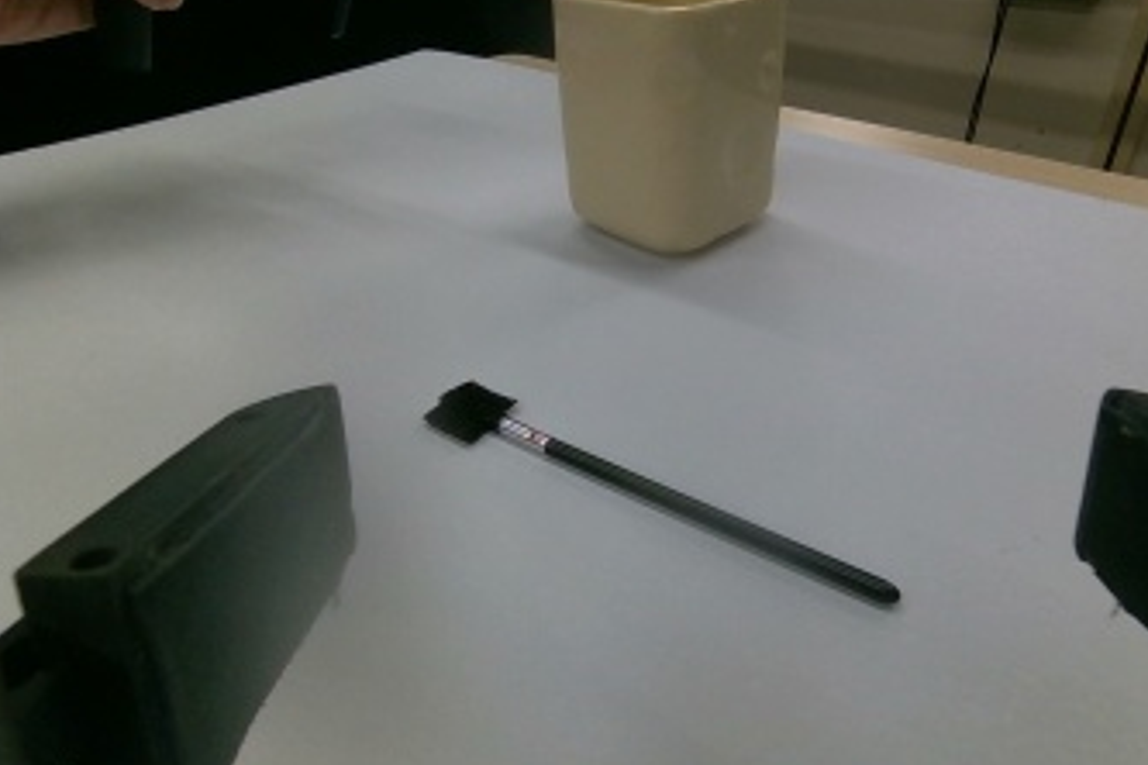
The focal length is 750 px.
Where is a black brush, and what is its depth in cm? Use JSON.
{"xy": [470, 415], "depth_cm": 26.1}
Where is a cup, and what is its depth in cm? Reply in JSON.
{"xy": [667, 32], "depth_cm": 28.9}
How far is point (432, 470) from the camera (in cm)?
24.2
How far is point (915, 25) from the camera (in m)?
1.43
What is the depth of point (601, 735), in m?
0.17
